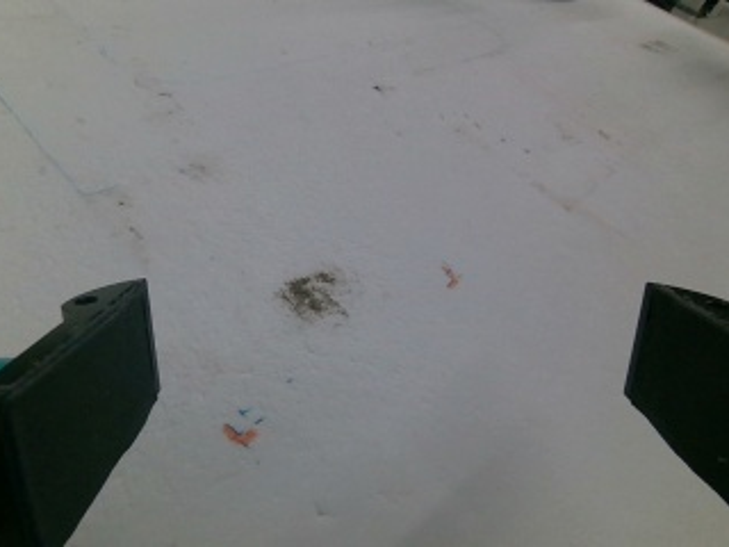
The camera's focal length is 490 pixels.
Measured from the camera, the farther of the spot at pixel (292, 281) and the spot at pixel (167, 331) is the spot at pixel (292, 281).
Measured from the camera, the closer of the spot at pixel (431, 69) and the spot at pixel (19, 85) is the spot at pixel (19, 85).
Of the spot at pixel (3, 64) and the spot at pixel (586, 80), the camera is closer to the spot at pixel (3, 64).
The direct distance between the spot at pixel (167, 331) and the spot at pixel (292, 281) works out to 4.4 cm.
The segment joining the spot at pixel (3, 64) and the spot at pixel (19, 85) has a length of 1.8 cm.
